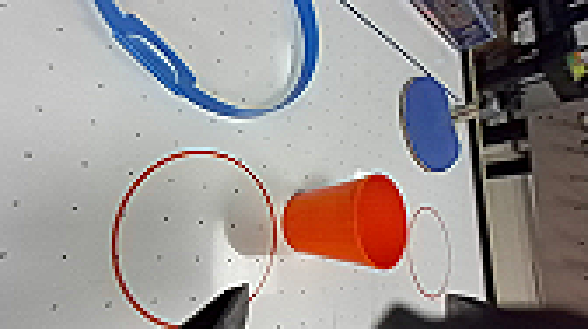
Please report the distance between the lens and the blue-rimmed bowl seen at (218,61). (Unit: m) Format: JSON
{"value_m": 0.257}
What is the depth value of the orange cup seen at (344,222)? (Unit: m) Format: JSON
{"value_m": 0.215}
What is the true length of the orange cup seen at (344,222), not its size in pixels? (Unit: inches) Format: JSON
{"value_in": 3.8}
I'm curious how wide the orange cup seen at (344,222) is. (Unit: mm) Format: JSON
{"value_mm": 54}
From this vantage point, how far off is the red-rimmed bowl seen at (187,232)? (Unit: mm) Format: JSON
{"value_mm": 217}
